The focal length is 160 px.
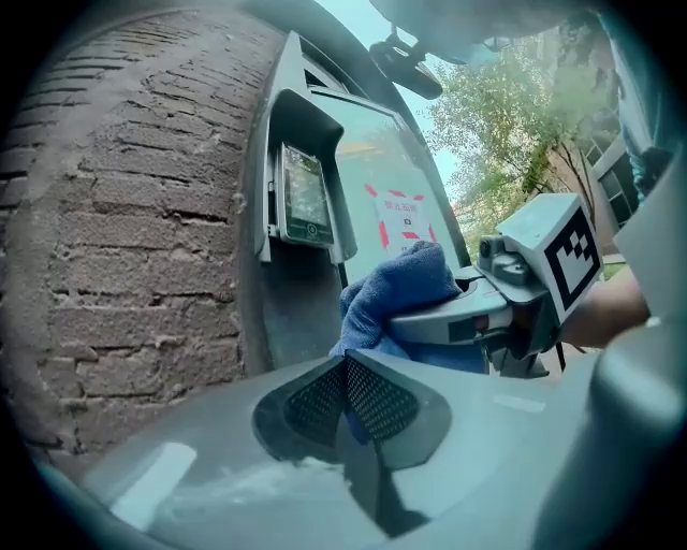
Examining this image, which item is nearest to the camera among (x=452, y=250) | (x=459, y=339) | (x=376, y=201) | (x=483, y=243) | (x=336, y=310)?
(x=459, y=339)

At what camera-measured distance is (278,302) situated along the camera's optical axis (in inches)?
6.64

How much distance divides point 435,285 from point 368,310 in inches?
2.37

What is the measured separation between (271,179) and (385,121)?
1.295 m

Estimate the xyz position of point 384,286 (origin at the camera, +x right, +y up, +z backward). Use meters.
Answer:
(0.032, -0.012, -0.133)

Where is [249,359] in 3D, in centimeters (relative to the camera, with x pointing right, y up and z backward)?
(-14.2, -12.8, -19.9)

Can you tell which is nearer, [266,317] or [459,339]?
[459,339]

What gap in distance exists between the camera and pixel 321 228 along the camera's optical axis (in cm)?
20.3

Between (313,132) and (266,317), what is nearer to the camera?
(266,317)

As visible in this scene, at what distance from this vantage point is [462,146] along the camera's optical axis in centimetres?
254.7

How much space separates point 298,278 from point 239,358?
16.1cm

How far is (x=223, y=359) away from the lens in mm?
186

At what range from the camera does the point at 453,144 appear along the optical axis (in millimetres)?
2603

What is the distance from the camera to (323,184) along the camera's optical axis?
0.755 ft

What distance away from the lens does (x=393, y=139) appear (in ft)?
2.839

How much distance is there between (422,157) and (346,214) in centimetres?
109.6

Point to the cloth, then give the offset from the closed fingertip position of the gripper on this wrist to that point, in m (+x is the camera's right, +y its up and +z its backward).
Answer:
(398, 297), offset (0.036, 0.032, -0.023)

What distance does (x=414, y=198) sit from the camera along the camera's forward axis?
28.69 inches
